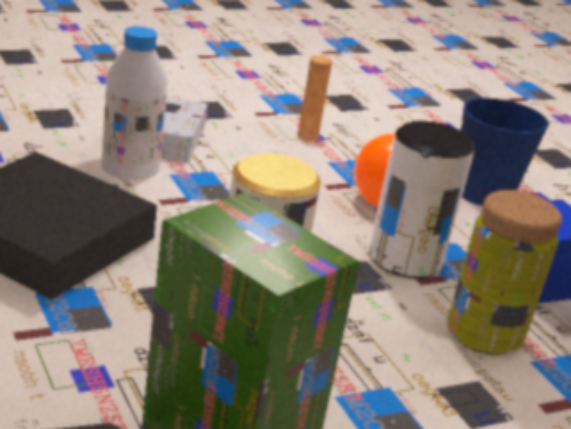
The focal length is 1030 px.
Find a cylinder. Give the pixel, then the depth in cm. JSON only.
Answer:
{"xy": [313, 98], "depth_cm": 109.1}

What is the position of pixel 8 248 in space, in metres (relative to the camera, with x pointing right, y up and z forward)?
(-0.215, -0.026, 0.789)

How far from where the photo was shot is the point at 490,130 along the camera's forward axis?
0.993 m

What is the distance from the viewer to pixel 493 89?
133.7 cm

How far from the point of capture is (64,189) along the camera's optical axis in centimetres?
87.0

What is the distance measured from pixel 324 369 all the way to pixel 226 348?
66mm

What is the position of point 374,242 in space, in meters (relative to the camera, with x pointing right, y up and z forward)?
(0.077, -0.025, 0.901)

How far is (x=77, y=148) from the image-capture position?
1020 mm

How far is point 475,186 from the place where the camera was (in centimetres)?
103.0

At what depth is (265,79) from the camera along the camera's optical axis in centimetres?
125.7

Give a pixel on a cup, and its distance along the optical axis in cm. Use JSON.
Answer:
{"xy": [500, 146], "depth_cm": 99.7}

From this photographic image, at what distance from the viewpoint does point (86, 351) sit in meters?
0.735

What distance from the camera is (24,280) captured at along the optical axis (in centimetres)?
79.2
